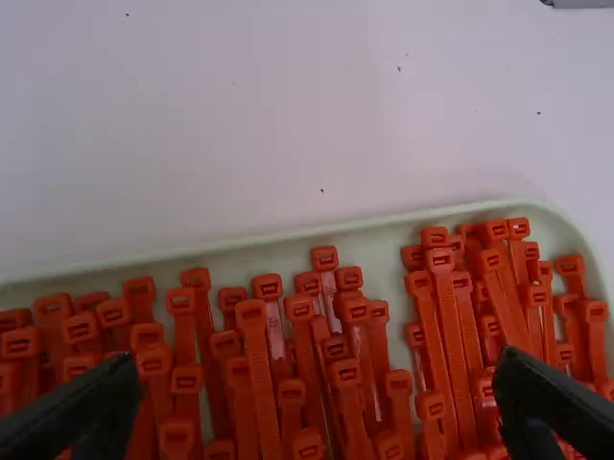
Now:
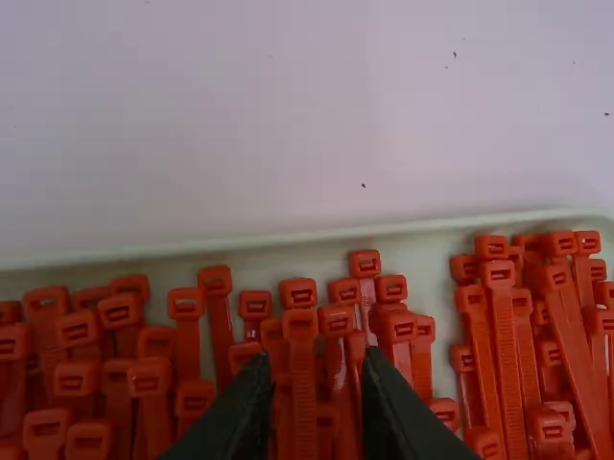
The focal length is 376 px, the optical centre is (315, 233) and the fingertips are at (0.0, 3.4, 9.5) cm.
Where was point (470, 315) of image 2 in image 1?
[417, 297]
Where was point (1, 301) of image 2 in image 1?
[13, 309]
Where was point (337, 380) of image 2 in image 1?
[304, 359]
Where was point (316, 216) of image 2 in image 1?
[282, 219]
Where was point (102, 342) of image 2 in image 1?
[101, 338]
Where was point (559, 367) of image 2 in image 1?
[498, 337]
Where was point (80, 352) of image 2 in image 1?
[83, 347]
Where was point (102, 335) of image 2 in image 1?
[100, 333]
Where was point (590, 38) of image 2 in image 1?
[521, 47]
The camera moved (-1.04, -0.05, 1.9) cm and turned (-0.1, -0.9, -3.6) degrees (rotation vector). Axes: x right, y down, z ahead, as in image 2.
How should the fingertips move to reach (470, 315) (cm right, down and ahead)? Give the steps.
In image 1: (417, 297)
Lens distortion: small
Corrected for the turn = (417, 297) rotated by (0.1, 0.9, 3.6) degrees = (419, 303)
Parallax in x = 419 - 470 = -51 px
Pixels from centre = 419 - 315 = 104 px
Depth = (focal length * move right - pixels from centre * move ahead) / parallax = (376 * (-1.04) - 104 * 1.9) / (-51) = (-391.04 - 197.6) / (-51) = -588.64 / (-51) = 11.5 cm
Right of the camera = (x - centre x) * depth / focal length = (470 - 315) * 11.5 / 376 = 4.7 cm
Down from the camera = (y - centre y) * depth / focal length = (315 - 233) * 11.5 / 376 = 2.5 cm
From the fingertips = (right, down, depth) - fingertips = (4.7, 2.5, 11.5) - (0.0, 3.4, 9.5) = (4.7, -0.9, 2.0) cm
Is that point where the fingertips would close? no
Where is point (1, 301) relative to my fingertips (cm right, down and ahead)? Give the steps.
In image 1: (13, 309)
Lens distortion: small
Corrected for the turn = (13, 309) rotated by (0.1, 0.9, 3.6) degrees = (19, 289)
Parallax in x = 19 - 1 = 18 px
Pixels from centre = 19 - 315 = -296 px
Depth = (focal length * move right - pixels from centre * move ahead) / parallax = (376 * (-1.04) - (-296) * 1.9) / 18 = (-391.04 - (-562.4)) / 18 = 171.36 / 18 = 9.5 cm
Right of the camera = (x - centre x) * depth / focal length = (1 - 315) * 9.5 / 376 = -7.9 cm
Down from the camera = (y - centre y) * depth / focal length = (301 - 233) * 9.5 / 376 = 1.7 cm
From the fingertips = (right, down, depth) - fingertips = (-7.9, 1.7, 9.5) - (0.0, 3.4, 9.5) = (-7.9, -1.7, 0.0) cm
Is that point where the fingertips would close? no
